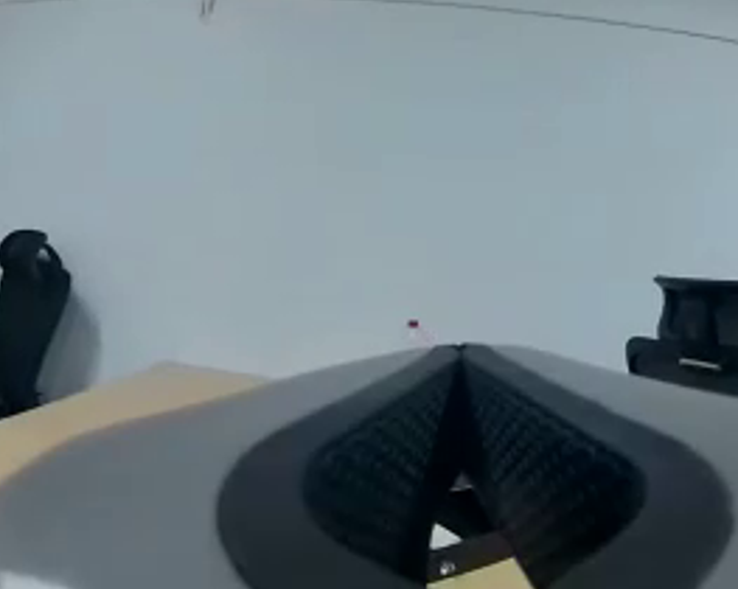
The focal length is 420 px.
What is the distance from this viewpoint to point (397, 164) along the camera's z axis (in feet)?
4.55

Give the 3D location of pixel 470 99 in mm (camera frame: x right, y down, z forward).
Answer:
(344, -677, 1350)

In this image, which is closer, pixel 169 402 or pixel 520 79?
pixel 169 402

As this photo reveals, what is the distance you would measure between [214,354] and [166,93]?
0.94 meters

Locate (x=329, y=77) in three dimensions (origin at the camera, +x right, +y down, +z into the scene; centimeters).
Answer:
(-16.7, -75.3, 138.4)

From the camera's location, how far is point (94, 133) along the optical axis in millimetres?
1469

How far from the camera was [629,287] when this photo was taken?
1.35 m

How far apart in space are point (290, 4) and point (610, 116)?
1.33m

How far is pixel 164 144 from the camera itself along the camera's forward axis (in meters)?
1.45

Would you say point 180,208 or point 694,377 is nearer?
point 694,377

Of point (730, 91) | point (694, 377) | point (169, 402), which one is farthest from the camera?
point (730, 91)

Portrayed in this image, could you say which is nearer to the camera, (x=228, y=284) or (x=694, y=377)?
(x=694, y=377)

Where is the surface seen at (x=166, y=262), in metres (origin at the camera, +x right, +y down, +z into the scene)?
(-0.693, -0.081, 1.472)

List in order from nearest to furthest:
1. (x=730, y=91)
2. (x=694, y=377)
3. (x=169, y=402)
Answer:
(x=694, y=377), (x=169, y=402), (x=730, y=91)

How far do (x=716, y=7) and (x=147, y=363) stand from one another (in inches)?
111.25

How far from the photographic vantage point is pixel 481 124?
1.35m

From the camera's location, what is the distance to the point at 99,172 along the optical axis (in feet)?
4.84

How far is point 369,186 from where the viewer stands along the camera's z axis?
1399 mm

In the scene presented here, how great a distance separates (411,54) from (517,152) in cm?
53.9

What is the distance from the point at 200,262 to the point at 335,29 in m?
0.96

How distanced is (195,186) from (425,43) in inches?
38.42

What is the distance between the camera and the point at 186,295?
1474 millimetres

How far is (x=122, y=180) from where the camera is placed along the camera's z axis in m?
1.47
